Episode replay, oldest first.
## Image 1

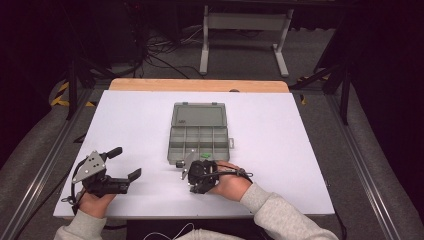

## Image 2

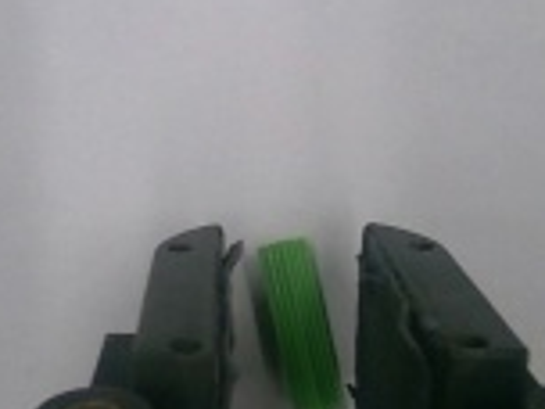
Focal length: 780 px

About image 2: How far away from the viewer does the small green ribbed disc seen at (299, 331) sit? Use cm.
10.7 centimeters
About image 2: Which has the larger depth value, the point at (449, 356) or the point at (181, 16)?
The point at (181, 16)
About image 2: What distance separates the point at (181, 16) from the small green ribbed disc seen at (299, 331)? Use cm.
5.0 centimeters
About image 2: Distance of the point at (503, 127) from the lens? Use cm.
11.8 centimeters
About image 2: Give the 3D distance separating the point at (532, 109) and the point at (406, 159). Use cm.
2.0 centimeters
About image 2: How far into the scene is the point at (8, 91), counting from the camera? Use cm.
11.4 centimeters
